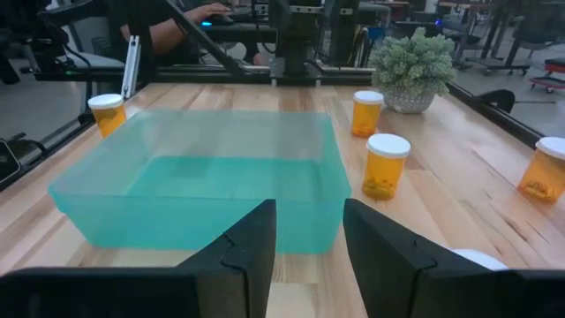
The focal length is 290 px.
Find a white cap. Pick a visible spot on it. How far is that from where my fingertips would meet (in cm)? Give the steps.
Where the fingertips would meet: at (312, 209), depth ≈ 10.9 cm
White cap: at (387, 145), depth ≈ 30.8 cm
Forward = object depth − fingertip depth = 30.8 − 10.9 = 19.9 cm
Right of the fingertips ≈ 10.0 cm
Down from the fingertips ≈ -3.5 cm
Distance = √(forward² + right² + down²) = √(19.9² + 10.0² + (-3.5)²) = 22.5 cm
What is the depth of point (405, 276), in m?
0.062
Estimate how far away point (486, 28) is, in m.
3.847
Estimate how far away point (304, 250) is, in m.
0.262
